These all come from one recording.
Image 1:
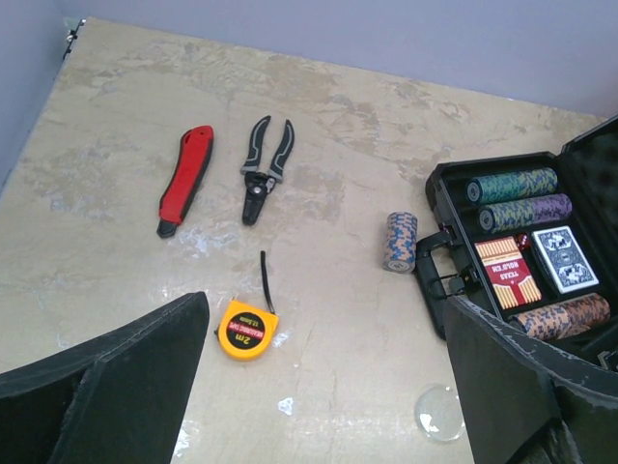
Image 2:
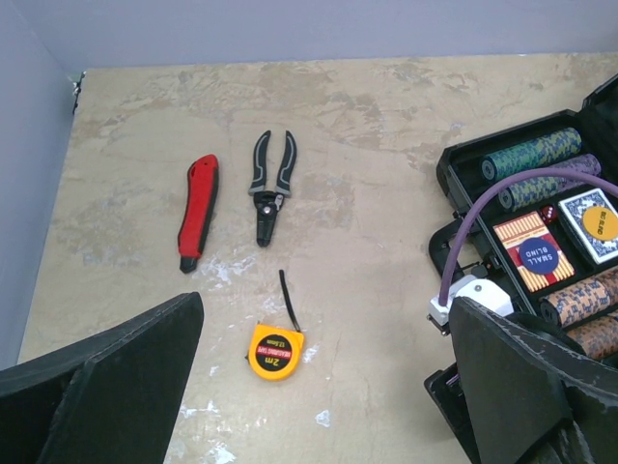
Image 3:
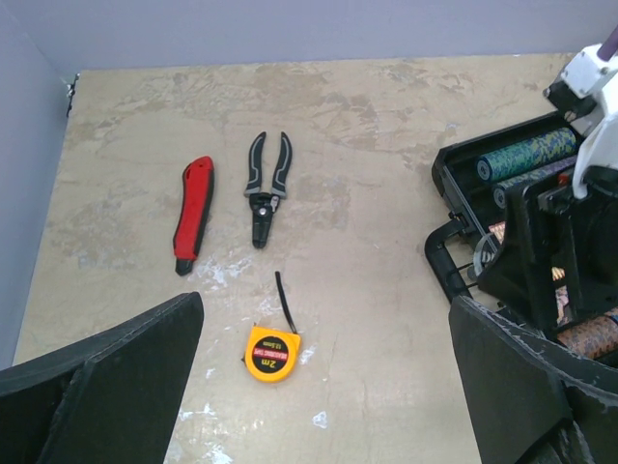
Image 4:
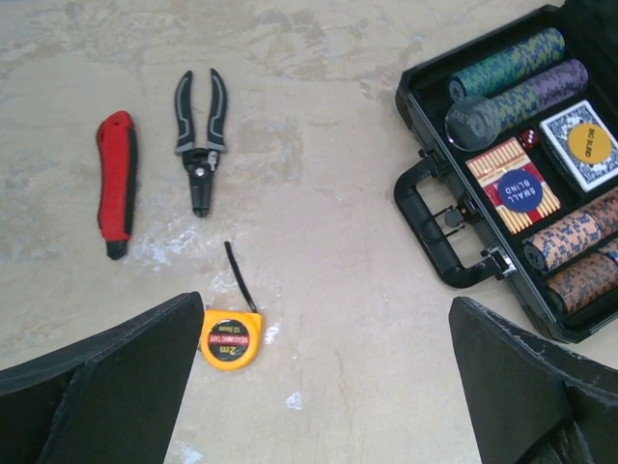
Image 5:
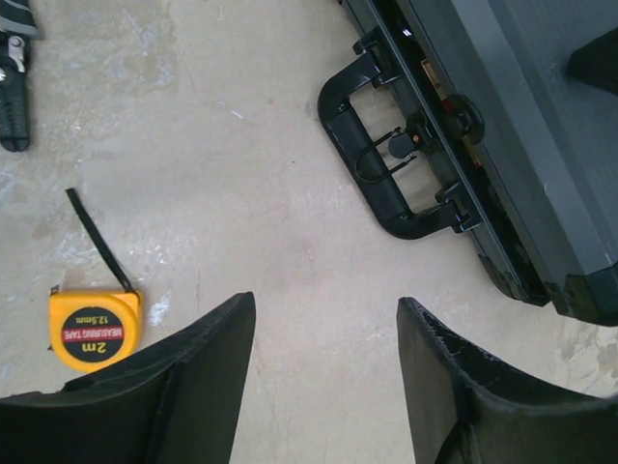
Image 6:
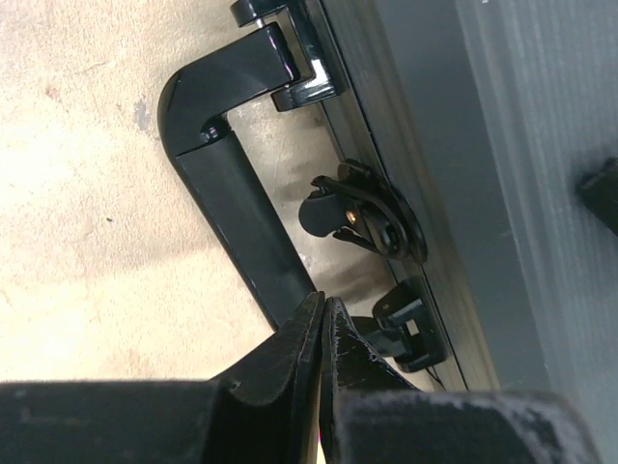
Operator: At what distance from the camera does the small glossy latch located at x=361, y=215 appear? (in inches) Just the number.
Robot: 5.6
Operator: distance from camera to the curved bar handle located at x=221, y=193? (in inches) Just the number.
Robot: 6.2
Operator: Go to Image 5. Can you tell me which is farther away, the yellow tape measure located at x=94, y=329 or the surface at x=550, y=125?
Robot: yellow tape measure located at x=94, y=329
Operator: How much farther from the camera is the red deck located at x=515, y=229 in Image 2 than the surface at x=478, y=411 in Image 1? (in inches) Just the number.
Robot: 15.5
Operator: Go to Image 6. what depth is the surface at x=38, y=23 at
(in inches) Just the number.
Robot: 5.7
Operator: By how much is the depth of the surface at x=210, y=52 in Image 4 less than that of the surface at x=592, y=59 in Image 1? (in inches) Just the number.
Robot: 4.7
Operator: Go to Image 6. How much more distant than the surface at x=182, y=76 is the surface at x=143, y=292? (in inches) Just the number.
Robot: 1.7
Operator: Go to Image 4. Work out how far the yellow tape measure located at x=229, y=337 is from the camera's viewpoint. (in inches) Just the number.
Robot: 16.2
